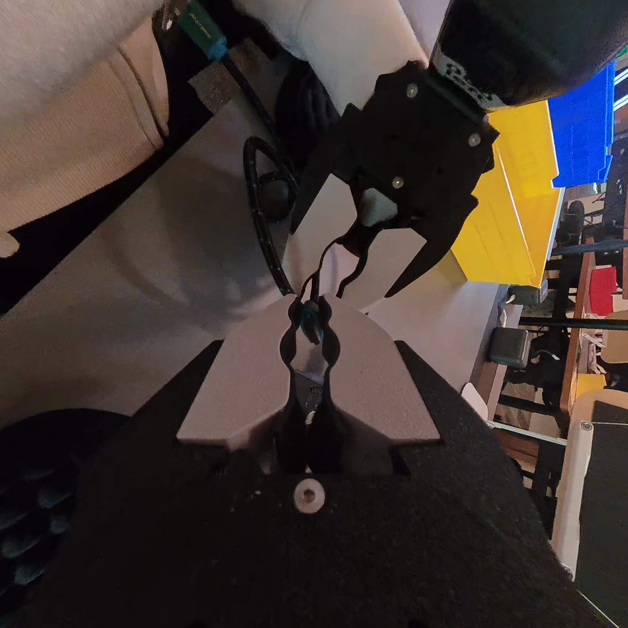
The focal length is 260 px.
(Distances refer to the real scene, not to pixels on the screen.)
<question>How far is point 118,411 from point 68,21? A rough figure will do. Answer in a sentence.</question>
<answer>That's roughly 18 cm.</answer>
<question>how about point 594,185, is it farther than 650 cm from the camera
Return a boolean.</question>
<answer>false</answer>
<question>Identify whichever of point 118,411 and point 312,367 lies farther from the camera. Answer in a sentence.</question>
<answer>I think point 312,367.</answer>
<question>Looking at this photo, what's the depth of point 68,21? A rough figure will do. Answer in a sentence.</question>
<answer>Point 68,21 sits about 9 cm away.</answer>
